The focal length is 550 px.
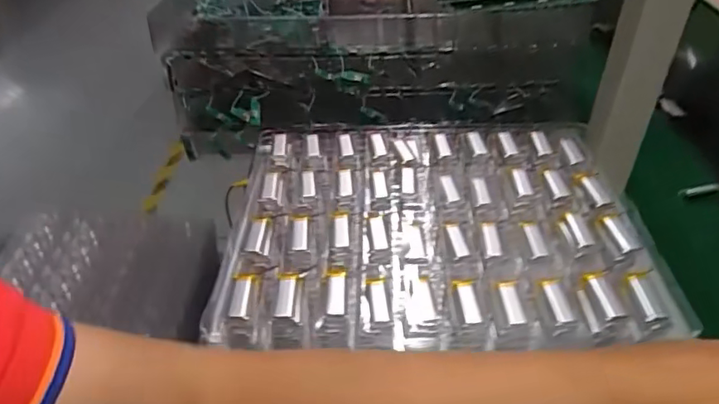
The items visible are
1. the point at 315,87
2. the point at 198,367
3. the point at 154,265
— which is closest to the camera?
the point at 198,367

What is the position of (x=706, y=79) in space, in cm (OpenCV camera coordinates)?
(72.3, -25.5, 113.5)

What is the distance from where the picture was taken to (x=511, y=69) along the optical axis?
0.58m

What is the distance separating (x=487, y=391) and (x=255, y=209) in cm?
28.4

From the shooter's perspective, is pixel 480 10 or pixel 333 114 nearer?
pixel 480 10

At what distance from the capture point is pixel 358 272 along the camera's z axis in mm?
394

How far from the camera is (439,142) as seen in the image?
0.51 m

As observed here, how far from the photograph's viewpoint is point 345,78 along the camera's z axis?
1.910 ft

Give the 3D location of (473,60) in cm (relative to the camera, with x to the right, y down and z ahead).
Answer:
(11.9, -14.8, 57.2)

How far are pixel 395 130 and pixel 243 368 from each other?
335 mm

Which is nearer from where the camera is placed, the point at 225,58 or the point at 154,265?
the point at 225,58

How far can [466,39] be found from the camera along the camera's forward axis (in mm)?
555

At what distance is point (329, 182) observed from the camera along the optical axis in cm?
48.7

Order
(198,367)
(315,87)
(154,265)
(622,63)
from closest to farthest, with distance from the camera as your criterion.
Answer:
1. (198,367)
2. (622,63)
3. (315,87)
4. (154,265)

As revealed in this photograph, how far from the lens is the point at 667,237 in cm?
58.7

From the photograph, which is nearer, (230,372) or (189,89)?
(230,372)

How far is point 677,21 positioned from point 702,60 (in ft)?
2.65

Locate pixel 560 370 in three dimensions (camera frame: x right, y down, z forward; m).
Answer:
(0.089, 0.075, 0.240)

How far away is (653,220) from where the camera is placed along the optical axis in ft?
1.93

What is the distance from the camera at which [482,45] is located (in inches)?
22.08

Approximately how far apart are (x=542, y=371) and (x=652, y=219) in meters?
0.42

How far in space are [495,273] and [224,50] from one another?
0.38 metres

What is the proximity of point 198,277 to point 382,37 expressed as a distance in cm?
45.3
